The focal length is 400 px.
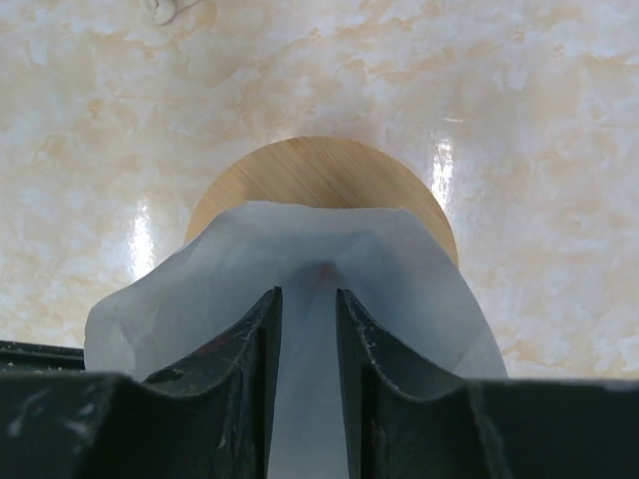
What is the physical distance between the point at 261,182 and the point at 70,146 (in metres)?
0.235

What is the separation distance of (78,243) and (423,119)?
29.4 cm

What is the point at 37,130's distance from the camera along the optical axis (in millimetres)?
315

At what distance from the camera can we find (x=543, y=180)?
289 mm

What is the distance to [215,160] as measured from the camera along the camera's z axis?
0.307 m

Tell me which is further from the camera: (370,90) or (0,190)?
(0,190)

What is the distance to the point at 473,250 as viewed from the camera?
1.003ft

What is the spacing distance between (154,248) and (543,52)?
32.2 centimetres

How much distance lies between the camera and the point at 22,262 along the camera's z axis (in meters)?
0.343

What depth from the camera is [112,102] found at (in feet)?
0.997

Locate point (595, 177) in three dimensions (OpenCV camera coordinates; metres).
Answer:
(0.198, -0.044, 0.286)

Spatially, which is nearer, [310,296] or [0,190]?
[310,296]

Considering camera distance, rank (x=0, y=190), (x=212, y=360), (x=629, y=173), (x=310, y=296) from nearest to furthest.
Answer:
1. (x=212, y=360)
2. (x=310, y=296)
3. (x=629, y=173)
4. (x=0, y=190)

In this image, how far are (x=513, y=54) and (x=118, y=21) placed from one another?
0.921 feet

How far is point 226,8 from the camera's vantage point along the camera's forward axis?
282mm

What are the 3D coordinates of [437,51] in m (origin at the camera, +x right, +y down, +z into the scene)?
(0.081, -0.129, 0.276)

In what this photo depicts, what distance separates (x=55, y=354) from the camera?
0.363 metres

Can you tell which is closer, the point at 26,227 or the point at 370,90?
the point at 370,90

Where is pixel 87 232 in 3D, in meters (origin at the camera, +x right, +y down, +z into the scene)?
(-0.193, -0.006, 0.331)

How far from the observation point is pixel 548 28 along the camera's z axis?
0.267 meters

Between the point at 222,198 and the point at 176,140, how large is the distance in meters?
0.165

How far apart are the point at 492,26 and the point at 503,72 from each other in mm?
31

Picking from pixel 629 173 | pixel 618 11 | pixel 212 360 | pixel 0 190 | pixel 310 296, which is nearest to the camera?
pixel 212 360
